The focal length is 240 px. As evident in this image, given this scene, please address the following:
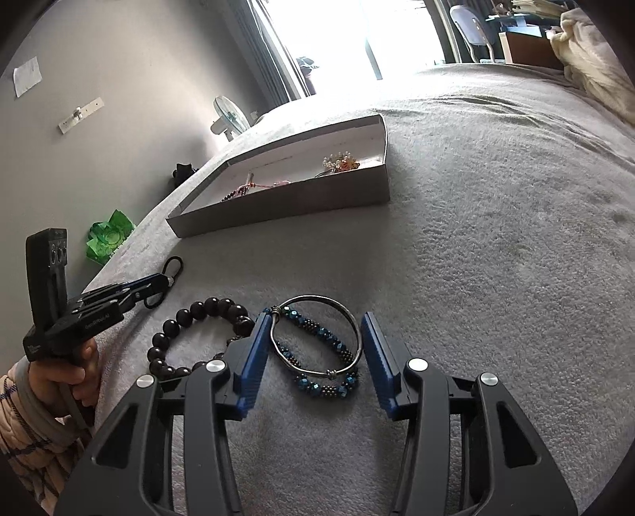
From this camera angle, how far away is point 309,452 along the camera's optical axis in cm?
8.5

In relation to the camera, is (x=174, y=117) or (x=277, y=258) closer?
(x=277, y=258)

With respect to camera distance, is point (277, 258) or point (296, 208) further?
point (296, 208)

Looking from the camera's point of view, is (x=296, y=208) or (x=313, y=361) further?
(x=296, y=208)

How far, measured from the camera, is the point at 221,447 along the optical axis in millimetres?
48

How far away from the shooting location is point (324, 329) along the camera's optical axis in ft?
0.437

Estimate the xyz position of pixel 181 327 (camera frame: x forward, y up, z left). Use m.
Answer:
(0.174, -0.055, 0.109)

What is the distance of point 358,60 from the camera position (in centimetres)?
205.9

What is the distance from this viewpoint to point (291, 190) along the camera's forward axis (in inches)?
8.46

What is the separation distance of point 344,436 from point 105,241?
146.9 centimetres

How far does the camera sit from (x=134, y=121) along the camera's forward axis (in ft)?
3.603

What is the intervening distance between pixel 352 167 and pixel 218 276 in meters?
0.169

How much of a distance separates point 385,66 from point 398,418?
2932 millimetres

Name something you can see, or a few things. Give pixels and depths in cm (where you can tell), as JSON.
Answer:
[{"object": "black bead bracelet", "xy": [210, 306]}, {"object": "silver bangle", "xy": [318, 298]}, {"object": "blue beaded bracelet", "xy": [326, 391]}, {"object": "grey box", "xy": [298, 198], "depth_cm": 22.1}]

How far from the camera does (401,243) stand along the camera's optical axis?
0.161 metres

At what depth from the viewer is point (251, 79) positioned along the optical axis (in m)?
2.060

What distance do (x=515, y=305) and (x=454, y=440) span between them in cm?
7.7

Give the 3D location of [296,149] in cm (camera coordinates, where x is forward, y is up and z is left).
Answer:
(37.3, 18.2, 3.0)
